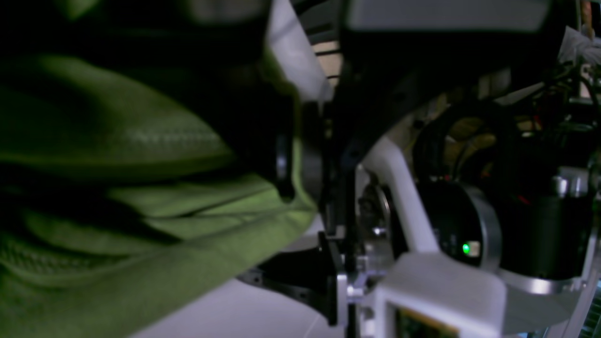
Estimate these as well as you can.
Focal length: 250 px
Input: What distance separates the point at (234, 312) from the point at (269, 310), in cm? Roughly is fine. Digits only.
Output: 4
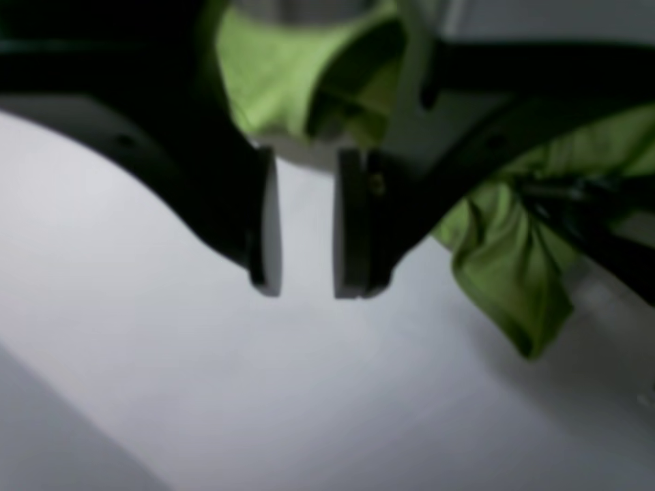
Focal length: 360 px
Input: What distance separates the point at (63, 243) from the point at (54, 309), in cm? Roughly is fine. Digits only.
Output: 6
